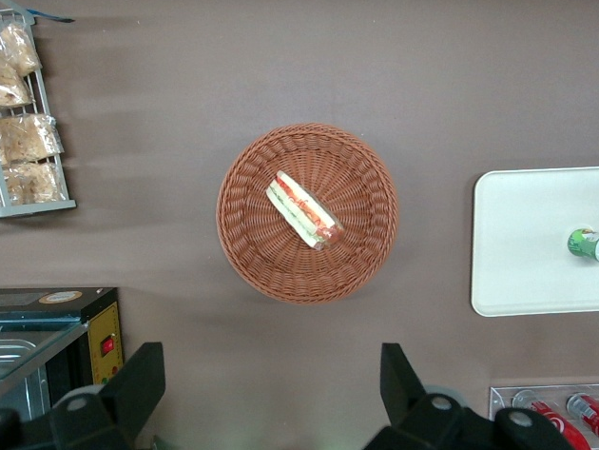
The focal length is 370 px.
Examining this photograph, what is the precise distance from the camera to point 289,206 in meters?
0.559

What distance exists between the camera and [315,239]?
1.788ft

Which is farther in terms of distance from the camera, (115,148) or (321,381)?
(321,381)

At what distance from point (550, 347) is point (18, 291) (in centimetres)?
94.0

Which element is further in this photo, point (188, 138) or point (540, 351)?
point (540, 351)

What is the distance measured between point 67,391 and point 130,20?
1.910 feet

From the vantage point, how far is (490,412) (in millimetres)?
730

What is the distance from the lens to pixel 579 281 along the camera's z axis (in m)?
0.643

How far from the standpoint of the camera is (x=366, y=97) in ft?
1.962

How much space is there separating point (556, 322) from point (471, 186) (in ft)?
0.986

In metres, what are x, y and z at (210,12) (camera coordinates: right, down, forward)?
(-0.138, -0.330, 0.576)

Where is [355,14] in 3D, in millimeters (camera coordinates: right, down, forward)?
(88, -330, 581)

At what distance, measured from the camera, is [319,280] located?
1.991 ft

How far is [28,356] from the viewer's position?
0.440 meters

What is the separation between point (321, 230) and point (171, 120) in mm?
303

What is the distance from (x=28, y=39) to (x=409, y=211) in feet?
2.079

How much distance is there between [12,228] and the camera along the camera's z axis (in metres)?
0.621

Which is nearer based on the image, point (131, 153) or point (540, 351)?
point (131, 153)

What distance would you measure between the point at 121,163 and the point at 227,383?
426 millimetres

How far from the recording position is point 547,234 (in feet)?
2.072

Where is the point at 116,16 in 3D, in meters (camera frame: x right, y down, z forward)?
(-0.283, -0.322, 0.575)
